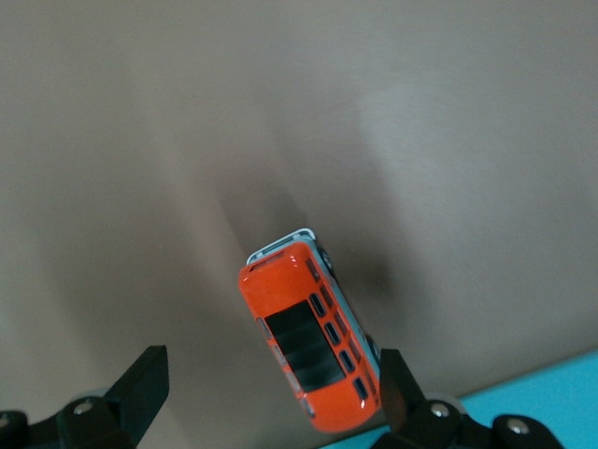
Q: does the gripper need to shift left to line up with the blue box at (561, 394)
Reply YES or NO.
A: NO
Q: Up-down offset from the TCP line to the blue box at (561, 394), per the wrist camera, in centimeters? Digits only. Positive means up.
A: -5.7
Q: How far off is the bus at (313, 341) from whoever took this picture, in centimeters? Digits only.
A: 18.7
